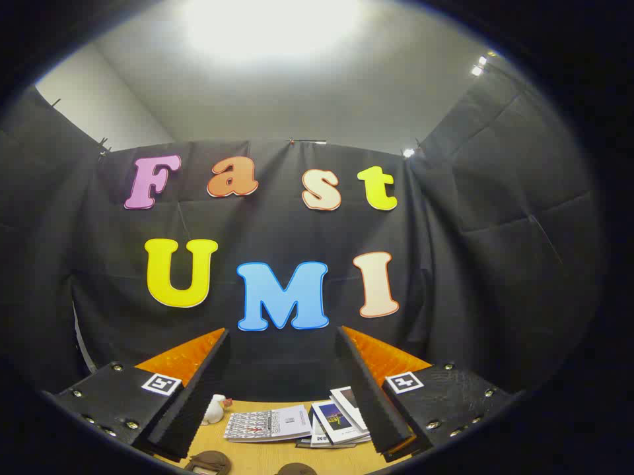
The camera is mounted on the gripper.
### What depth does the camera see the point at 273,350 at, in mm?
about 697 millimetres

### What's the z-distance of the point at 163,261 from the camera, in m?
about 0.723 metres

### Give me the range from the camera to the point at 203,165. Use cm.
about 93.8 centimetres

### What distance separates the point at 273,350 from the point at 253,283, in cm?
about 31.1 centimetres

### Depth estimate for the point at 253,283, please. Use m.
about 0.778 metres

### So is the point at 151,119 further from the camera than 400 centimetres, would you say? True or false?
false

